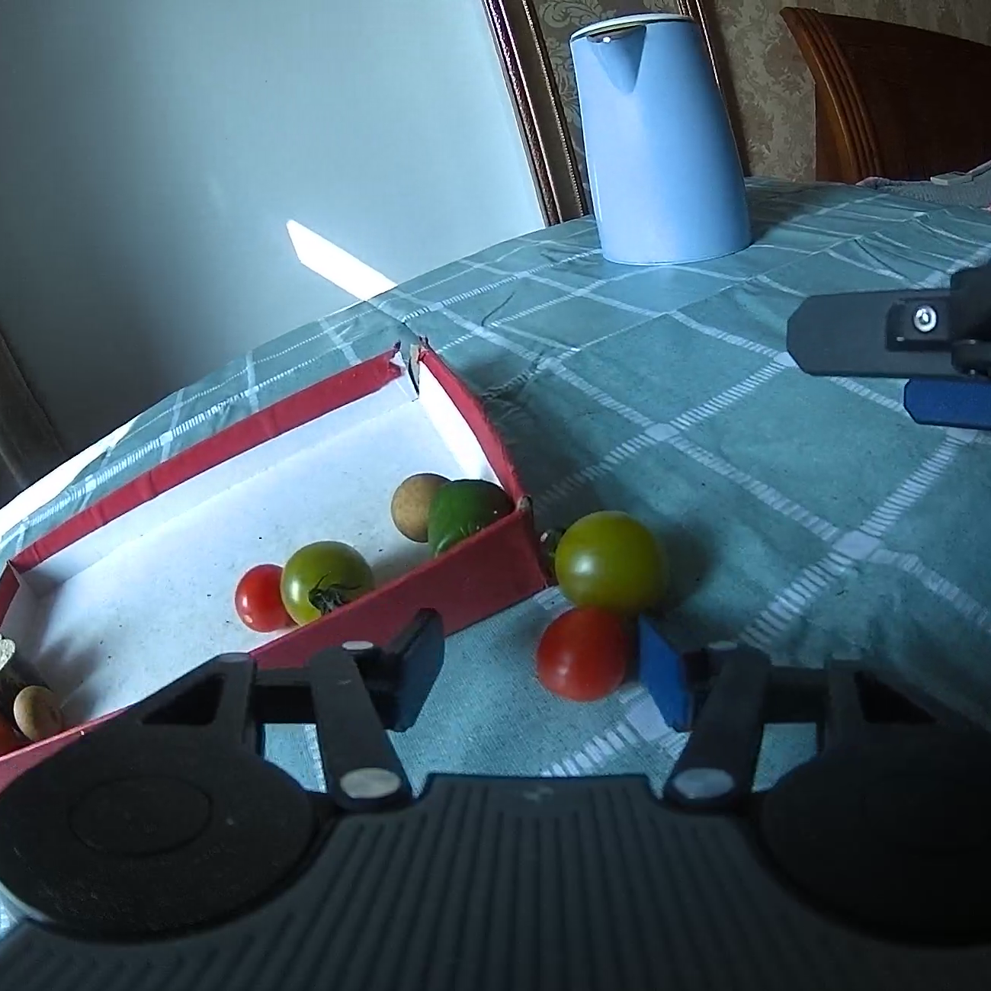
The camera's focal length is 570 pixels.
Does the width of the red cherry tomato at column 585, row 648 exceed 6 cm? Answer yes or no. No.
How far is the green fruit at column 467, row 504 from me, looking through this camera? Report lengths in centimeters. 18.7 cm.
Need the farther of the blue kettle and the green tomato at column 611, row 562 from the camera. The blue kettle.
Checking: how far is the red cherry tomato at column 585, row 648 from my camera right now? Report lengths in centimeters. 14.5 cm.
